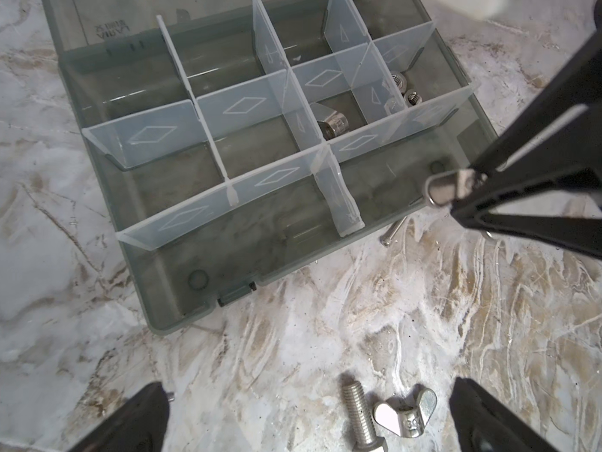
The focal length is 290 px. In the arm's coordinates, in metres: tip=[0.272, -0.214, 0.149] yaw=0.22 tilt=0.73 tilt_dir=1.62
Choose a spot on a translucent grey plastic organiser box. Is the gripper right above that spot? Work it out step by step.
Translucent grey plastic organiser box: at (152, 133)
Going straight down, the gripper lands at: (282, 351)
Error right in the image ≈ -0.102 m
Error up in the image ≈ 0.148 m
Image right, in the arm's axes = (cos(yaw), sin(yaw)) = (cos(0.22), sin(0.22)) = (0.976, 0.218)
Image up, in the arm's axes = (-sin(yaw), cos(yaw)) = (-0.218, 0.976)
Move = error right * image right + error up * image up = -0.102 * (0.976, 0.218) + 0.148 * (-0.218, 0.976) = (-0.132, 0.122) m
New position = tip + move = (0.272, -0.214) + (-0.132, 0.122) = (0.140, -0.092) m
Distance to move = sqrt((-0.132)^2 + 0.122^2) = 0.180 m
Lined up (within 0.02 m)? 0.180 >= 0.02, so no
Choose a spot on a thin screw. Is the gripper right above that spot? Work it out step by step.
Thin screw: at (352, 390)
Going straight down, the gripper lands at: (282, 351)
Error right in the image ≈ 0.053 m
Error up in the image ≈ -0.026 m
Image right, in the arm's axes = (cos(yaw), sin(yaw)) = (cos(0.22), sin(0.22)) = (0.976, 0.218)
Image up, in the arm's axes = (-sin(yaw), cos(yaw)) = (-0.218, 0.976)
Move = error right * image right + error up * image up = 0.053 * (0.976, 0.218) + (-0.026) * (-0.218, 0.976) = (0.057, -0.014) m
New position = tip + move = (0.272, -0.214) + (0.057, -0.014) = (0.329, -0.228) m
Distance to move = sqrt(0.057^2 + (-0.014)^2) = 0.059 m
Lined up (within 0.02 m)? 0.059 >= 0.02, so no
